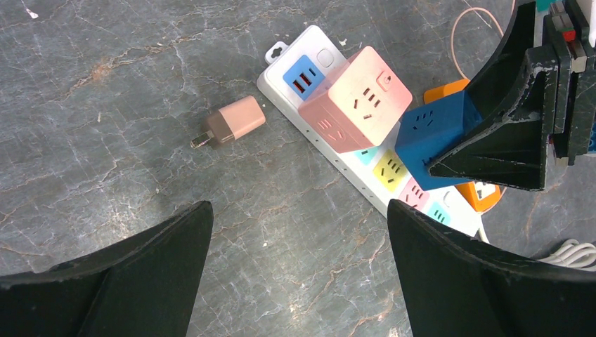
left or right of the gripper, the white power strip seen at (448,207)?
right
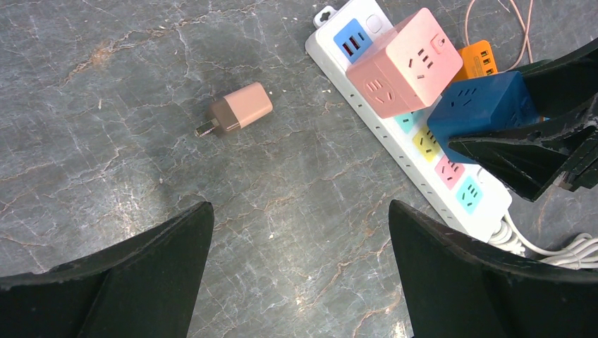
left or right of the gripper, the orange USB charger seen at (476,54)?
right
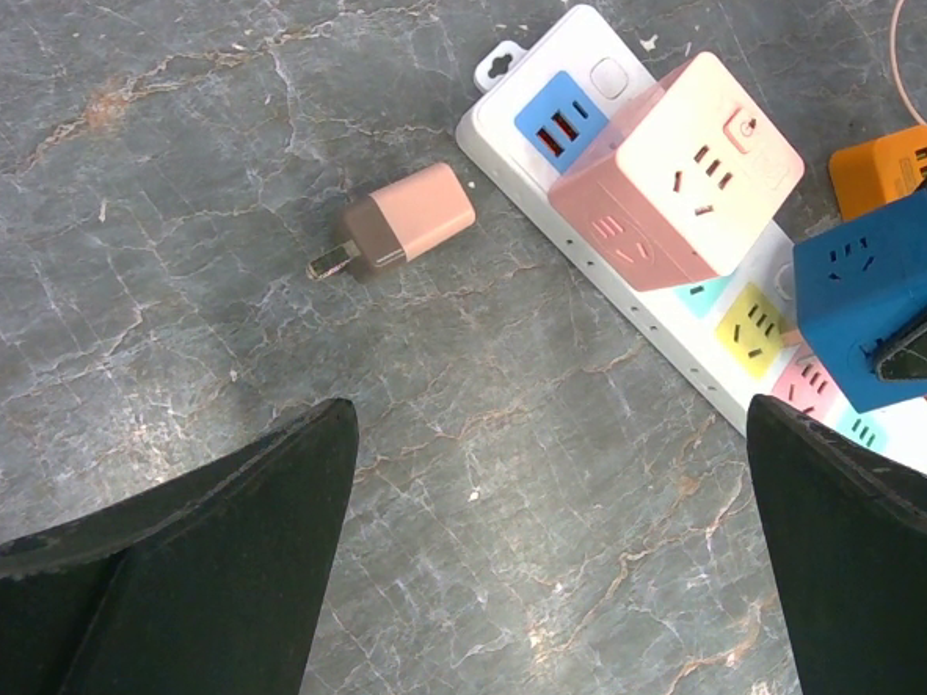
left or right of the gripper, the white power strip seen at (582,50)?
right
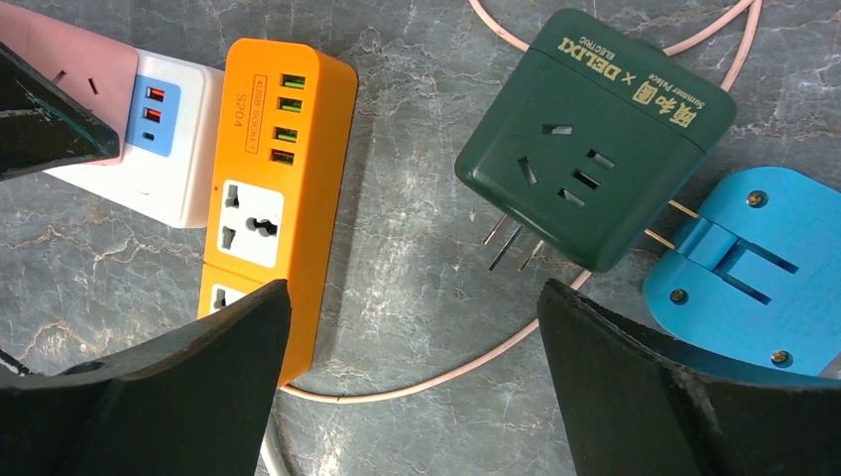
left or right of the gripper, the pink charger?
left
